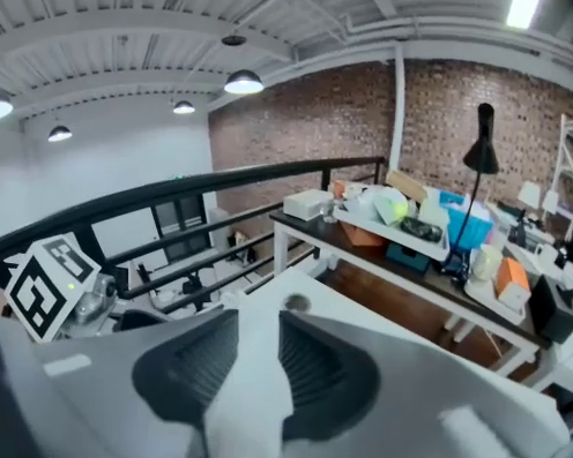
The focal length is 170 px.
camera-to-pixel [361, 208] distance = 57 cm
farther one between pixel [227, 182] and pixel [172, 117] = Pixel [172, 117]
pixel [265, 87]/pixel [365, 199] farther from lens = Pixel [265, 87]
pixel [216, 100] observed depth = 420 cm
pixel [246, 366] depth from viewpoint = 24 cm
